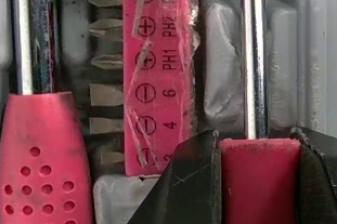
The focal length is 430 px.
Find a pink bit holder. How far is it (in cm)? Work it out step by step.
Position in the image: (159, 67)
Endpoints: (123, 76), (194, 76)
Span in pixels = 194 - 123 = 71 px
Actual span ≈ 1.6 cm
Distance = focal length · actual span / span in pixels = 430 · 1.6 / 71 = 9.7 cm
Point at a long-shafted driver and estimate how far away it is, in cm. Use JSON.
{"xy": [249, 14], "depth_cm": 10.2}
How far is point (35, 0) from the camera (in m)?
0.097
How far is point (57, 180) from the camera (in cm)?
9.8
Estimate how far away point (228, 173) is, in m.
0.087
